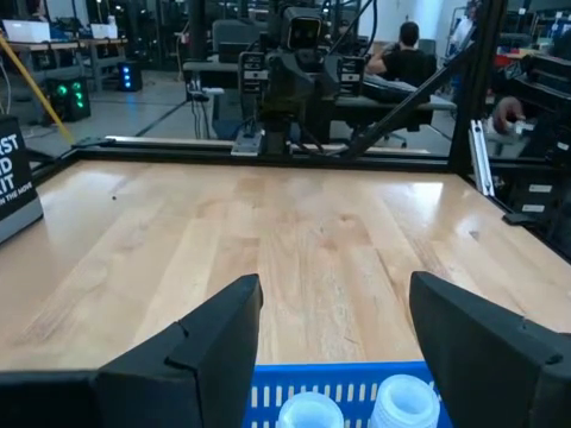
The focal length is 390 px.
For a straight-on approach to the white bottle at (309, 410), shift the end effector 6 millimeters left and 102 millimeters down.
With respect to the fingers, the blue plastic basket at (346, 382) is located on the right.
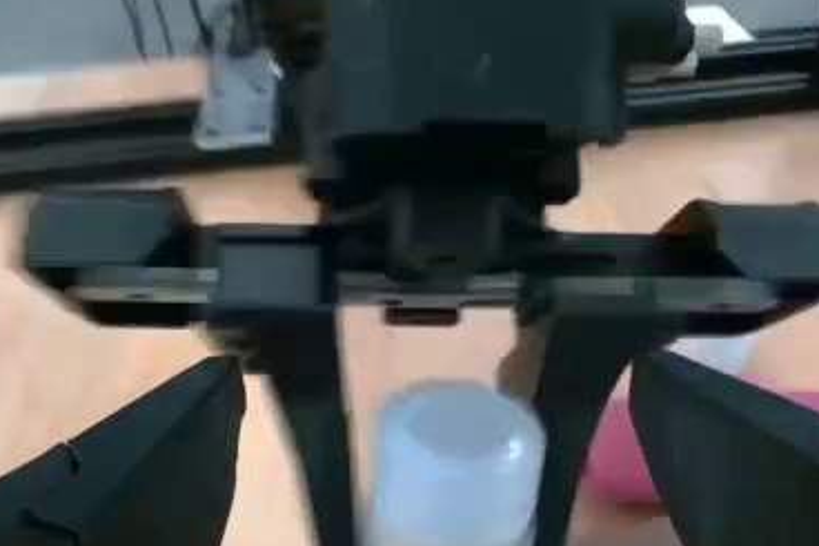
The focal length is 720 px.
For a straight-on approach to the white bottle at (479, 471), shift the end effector 7 millimeters right and 18 millimeters down.
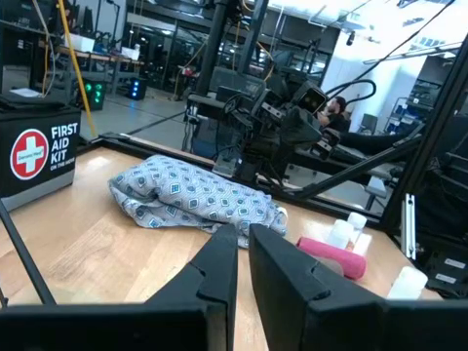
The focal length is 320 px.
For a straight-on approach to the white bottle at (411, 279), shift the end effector 262 millimeters right and 223 millimeters down.
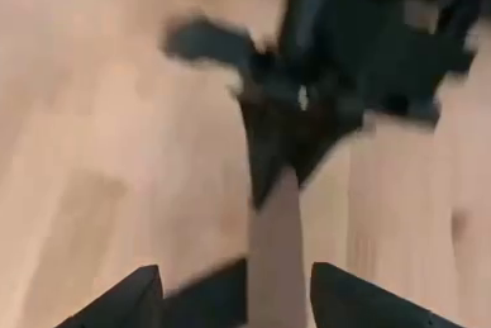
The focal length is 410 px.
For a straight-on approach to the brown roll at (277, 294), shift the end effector 35 millimeters right and 74 millimeters down.
